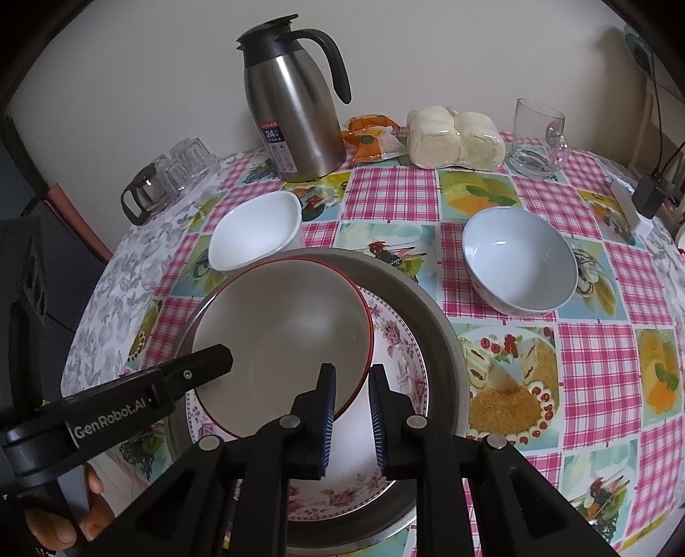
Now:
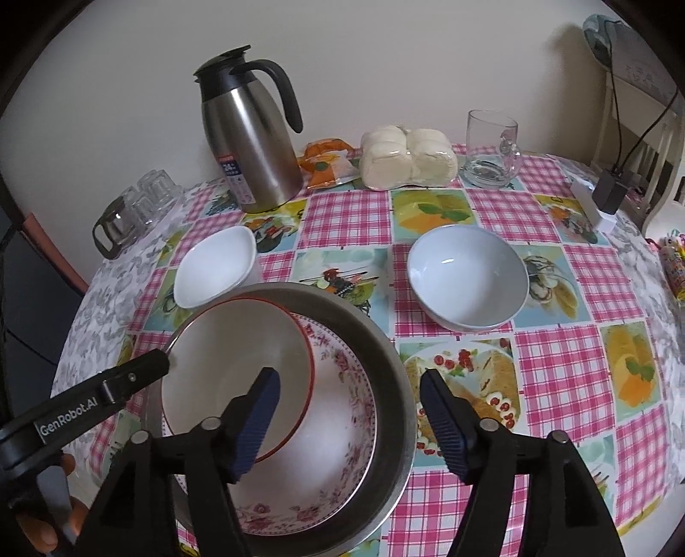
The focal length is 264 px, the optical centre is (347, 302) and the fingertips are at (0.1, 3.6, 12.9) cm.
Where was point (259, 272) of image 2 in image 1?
[301, 239]
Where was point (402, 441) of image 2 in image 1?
[453, 424]
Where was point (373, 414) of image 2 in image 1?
[425, 393]
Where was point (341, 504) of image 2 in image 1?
[381, 490]
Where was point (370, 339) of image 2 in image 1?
[425, 313]
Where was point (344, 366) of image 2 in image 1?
[395, 340]
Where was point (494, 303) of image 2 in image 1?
[542, 290]
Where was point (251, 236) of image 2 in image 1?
[296, 201]
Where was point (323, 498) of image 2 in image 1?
[360, 482]
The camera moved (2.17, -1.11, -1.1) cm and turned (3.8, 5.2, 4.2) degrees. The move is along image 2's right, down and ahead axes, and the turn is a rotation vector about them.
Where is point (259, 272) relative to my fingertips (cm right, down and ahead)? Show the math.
In image 1: (301, 239)
Lens distortion: too large to triangulate
Estimated depth ≈ 27.9 cm
Right of the camera ≈ -9.7 cm
Down from the camera ≈ -3.2 cm
From the fingertips = (right, down, depth) - fingertips = (-9.7, -3.2, 27.9) - (0.1, 3.6, 12.9) = (-9.8, -6.8, 15.0) cm
Would the fingertips close on that exact spot? no
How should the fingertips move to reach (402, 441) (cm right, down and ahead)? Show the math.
In image 1: (453, 424)
Lens distortion: too large to triangulate
Estimated depth ≈ 14.9 cm
Right of the camera ≈ 3.5 cm
Down from the camera ≈ 8.9 cm
From the fingertips = (right, down, depth) - fingertips = (3.5, 8.9, 14.9) - (0.1, 3.6, 12.9) = (3.4, 5.3, 2.0) cm
Would the fingertips close on that exact spot? no
